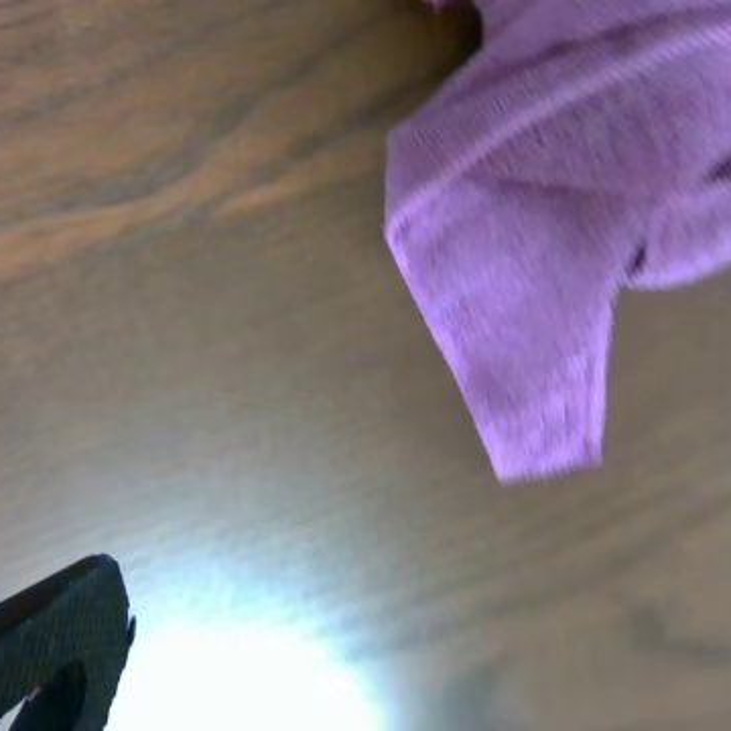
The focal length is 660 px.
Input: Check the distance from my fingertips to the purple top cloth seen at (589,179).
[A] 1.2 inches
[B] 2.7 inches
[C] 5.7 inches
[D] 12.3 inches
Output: [C] 5.7 inches
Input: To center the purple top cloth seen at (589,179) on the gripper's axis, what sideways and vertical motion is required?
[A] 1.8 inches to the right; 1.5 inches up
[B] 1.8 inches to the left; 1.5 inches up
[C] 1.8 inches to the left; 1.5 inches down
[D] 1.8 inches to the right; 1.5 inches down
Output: [A] 1.8 inches to the right; 1.5 inches up
